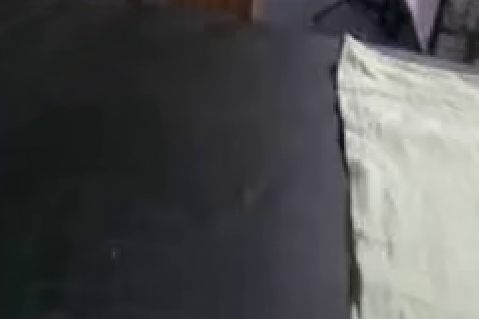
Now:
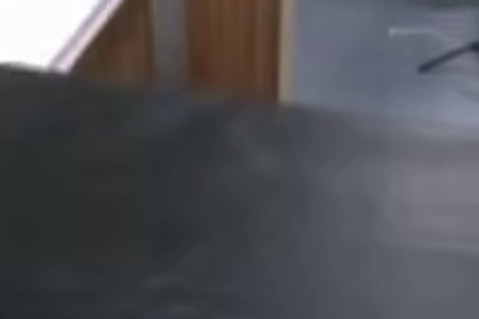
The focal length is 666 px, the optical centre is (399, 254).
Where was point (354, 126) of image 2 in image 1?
[316, 38]
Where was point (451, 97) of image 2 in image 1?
hidden
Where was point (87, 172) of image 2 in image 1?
[154, 38]
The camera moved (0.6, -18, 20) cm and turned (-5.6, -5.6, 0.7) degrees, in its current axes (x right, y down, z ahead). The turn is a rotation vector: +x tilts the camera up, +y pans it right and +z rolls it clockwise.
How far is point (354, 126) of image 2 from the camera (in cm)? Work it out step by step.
Match in image 1: (316, 38)
Lens distortion: small
Corrected for the turn = (316, 38) rotated by (5.6, 5.6, -0.7) degrees = (377, -34)
Parallax in y = -34 - 126 = -160 px
Pixels from centre = -34 - 254 = -288 px
Depth = (focal length * move down - pixels from centre * move ahead) / parallax = (666 * (-18) - (-288) * 20) / (-160) = (-11988 - (-5760)) / (-160) = -6228 / (-160) = 38.9 cm
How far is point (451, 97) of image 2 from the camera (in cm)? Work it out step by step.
Match in image 1: hidden, so can't triangulate
Estimated depth ~ 214.7 cm
